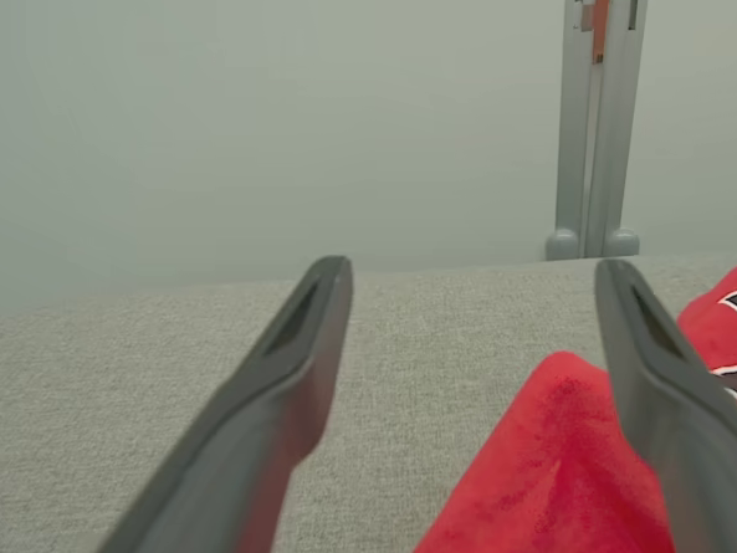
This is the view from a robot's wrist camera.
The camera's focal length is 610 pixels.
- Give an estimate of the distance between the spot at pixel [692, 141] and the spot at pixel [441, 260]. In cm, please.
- Around 31.3 centimeters.
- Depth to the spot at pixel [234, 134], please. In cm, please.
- Around 66.0 centimeters.
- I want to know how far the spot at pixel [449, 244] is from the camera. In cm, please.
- Around 71.2 centimeters.
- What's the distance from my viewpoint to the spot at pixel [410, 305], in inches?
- Around 14.3 inches.
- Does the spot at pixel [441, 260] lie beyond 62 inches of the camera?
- No.
